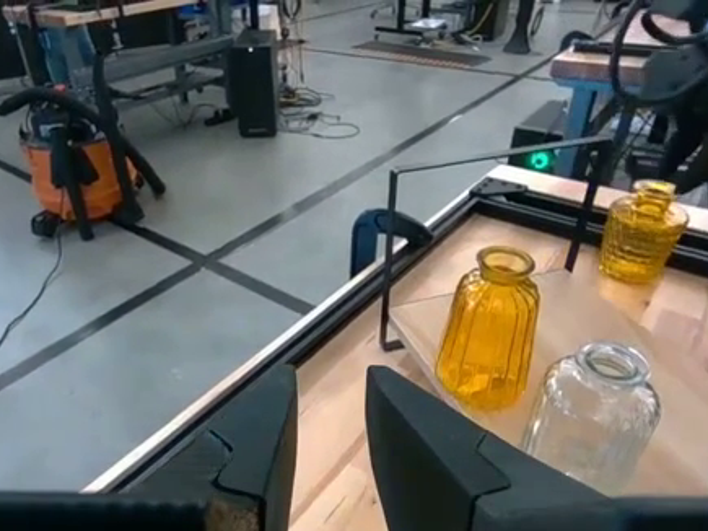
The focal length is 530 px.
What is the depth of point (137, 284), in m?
2.16
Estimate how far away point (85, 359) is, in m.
1.79
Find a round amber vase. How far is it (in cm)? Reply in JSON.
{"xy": [646, 225], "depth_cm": 52.8}
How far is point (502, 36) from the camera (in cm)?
546.0
